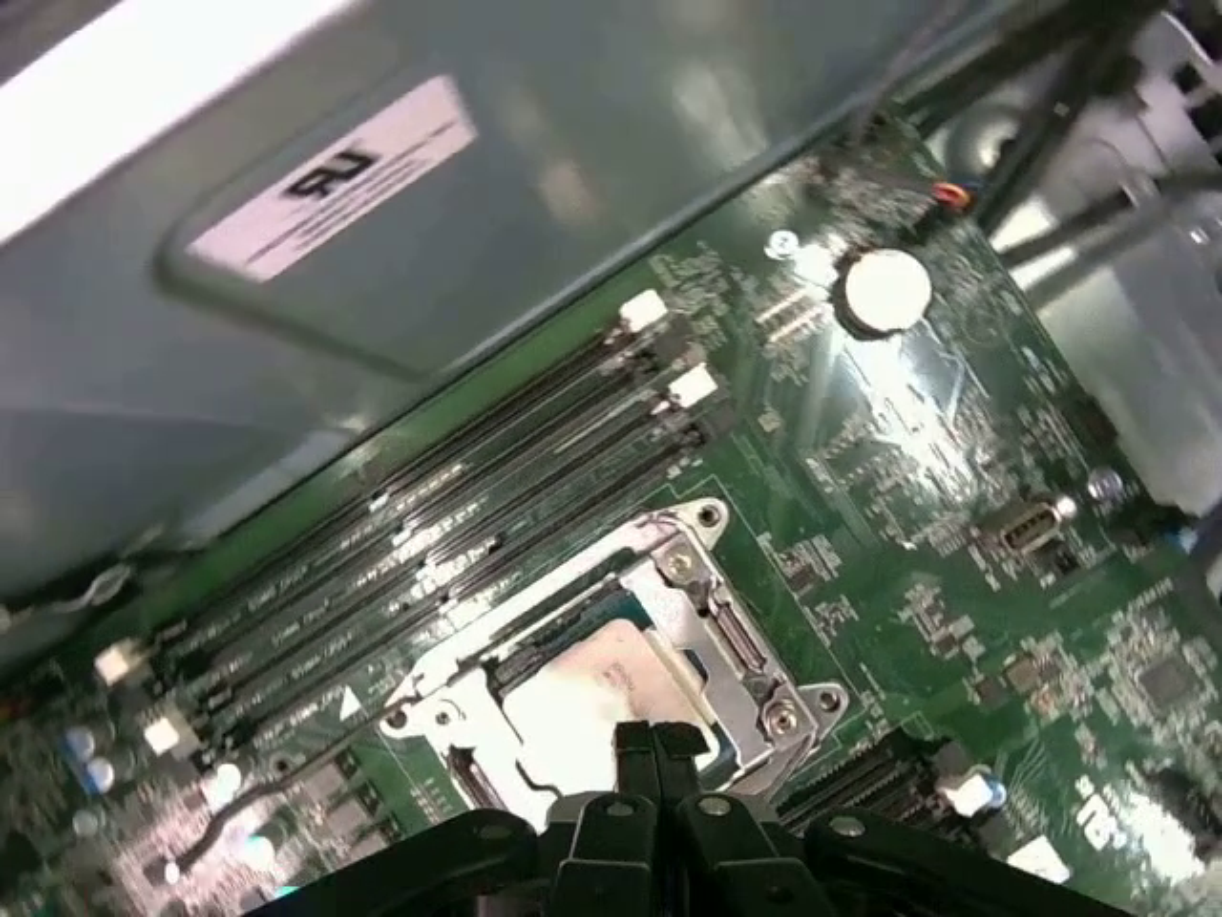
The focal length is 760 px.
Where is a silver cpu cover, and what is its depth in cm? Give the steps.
Position in the image: (634, 631)
Edge pixels: (470, 801), (750, 622)
Span in the image = √((750 − 470)² + (801 − 622)²) = 332 px
True span ≈ 8.3 cm
Distance = focal length × true span ÷ span in the image = 760 × 8.3 ÷ 332 = 19.0 cm
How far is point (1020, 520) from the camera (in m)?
0.176
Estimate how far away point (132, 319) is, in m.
0.079
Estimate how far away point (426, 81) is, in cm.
7.2
